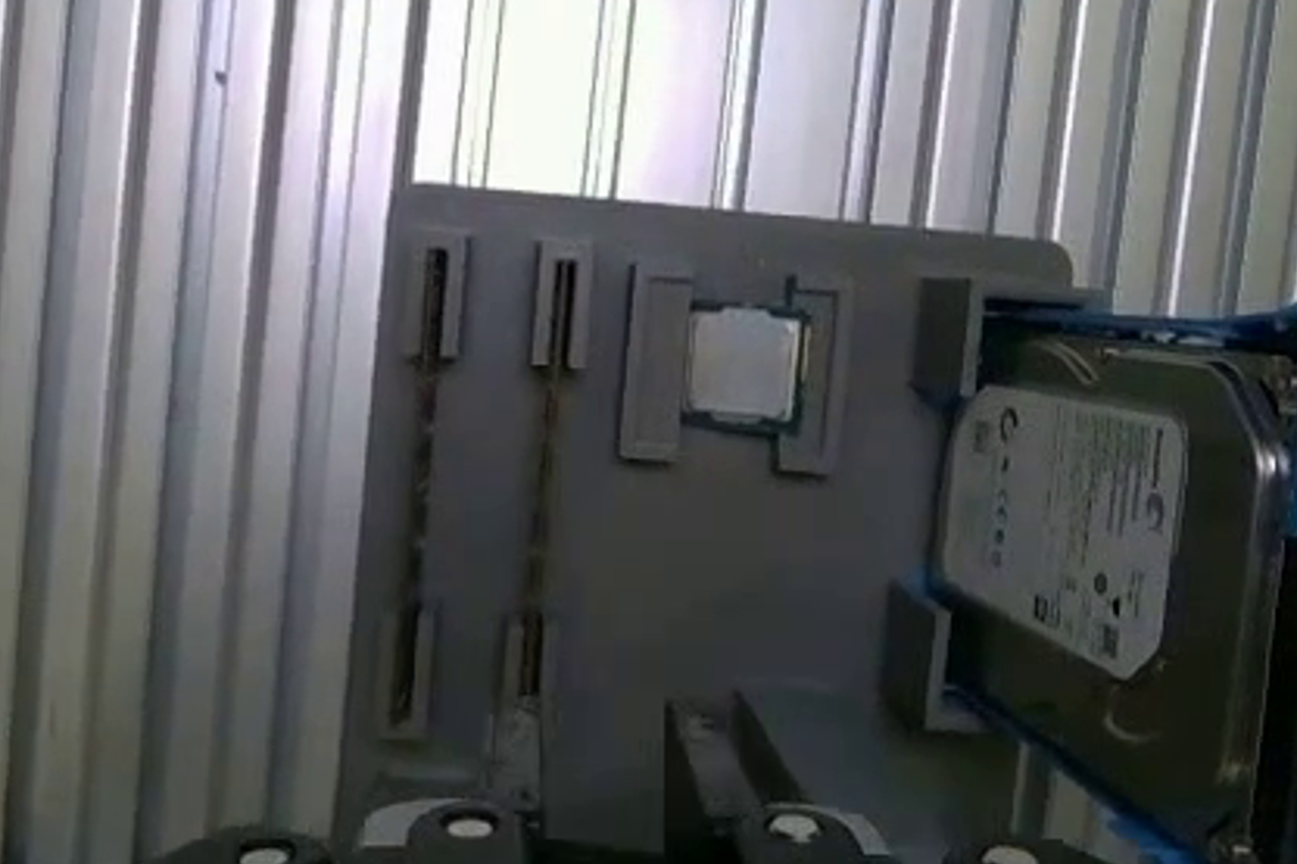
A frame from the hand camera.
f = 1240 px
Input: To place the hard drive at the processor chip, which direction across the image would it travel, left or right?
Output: Left
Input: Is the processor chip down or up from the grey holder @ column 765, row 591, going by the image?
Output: Up
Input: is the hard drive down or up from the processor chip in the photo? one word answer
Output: Down
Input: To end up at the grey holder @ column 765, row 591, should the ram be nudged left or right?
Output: Right
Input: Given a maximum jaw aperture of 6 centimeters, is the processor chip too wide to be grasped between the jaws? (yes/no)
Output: No
